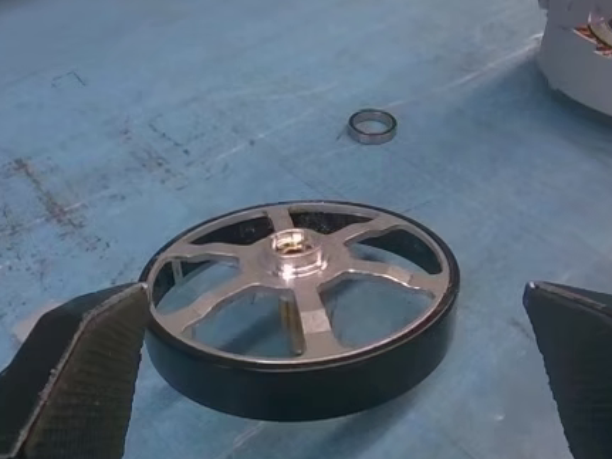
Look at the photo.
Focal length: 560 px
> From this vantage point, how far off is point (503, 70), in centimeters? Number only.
27.4
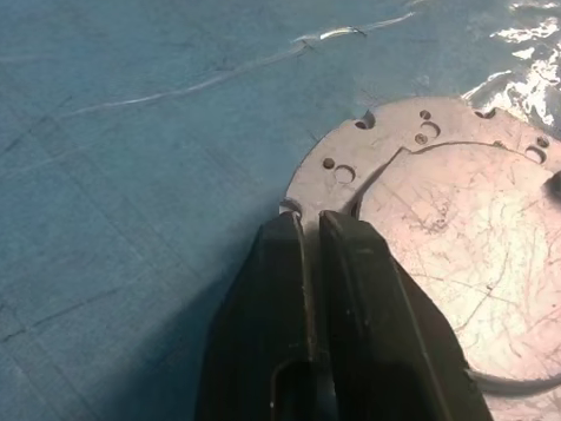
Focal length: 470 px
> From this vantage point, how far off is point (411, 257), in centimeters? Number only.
10.7
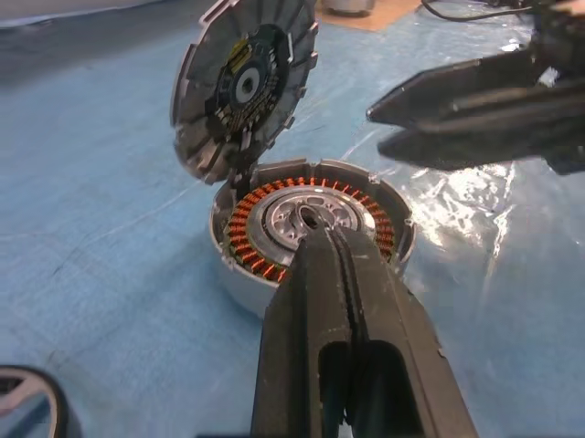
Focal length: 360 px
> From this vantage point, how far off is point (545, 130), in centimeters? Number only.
13.9
